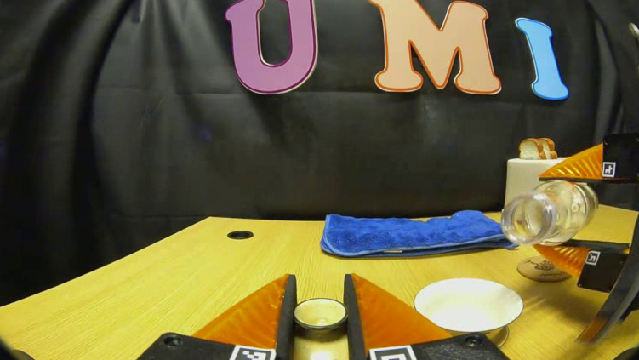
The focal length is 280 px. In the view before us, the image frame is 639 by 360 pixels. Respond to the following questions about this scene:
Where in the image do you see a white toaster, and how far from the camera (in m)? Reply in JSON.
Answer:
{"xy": [526, 175], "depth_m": 0.483}

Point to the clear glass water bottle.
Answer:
(547, 214)

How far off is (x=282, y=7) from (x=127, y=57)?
0.396 m

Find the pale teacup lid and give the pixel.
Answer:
(320,316)

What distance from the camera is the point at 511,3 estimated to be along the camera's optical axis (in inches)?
19.32

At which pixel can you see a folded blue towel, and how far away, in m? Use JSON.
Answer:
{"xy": [411, 232], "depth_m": 0.438}

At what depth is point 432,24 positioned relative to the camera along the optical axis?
0.540 metres

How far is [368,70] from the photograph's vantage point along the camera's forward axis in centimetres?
58.3

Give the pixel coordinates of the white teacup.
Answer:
(468, 305)

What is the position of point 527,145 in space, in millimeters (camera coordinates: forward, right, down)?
(484, 475, -76)

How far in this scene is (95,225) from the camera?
451 mm

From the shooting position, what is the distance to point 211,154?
2.096ft

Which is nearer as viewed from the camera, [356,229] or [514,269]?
[514,269]

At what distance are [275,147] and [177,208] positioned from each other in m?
0.303

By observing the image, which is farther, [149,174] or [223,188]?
[223,188]

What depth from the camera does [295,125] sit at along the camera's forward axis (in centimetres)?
63.7

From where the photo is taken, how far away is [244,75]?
1.989ft

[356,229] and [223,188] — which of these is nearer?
[356,229]

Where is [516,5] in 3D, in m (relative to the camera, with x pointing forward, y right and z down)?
(0.488, 0.604, -0.578)

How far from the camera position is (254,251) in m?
0.447

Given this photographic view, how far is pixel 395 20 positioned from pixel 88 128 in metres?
0.770

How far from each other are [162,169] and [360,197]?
0.483 metres

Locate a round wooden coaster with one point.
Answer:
[543,269]
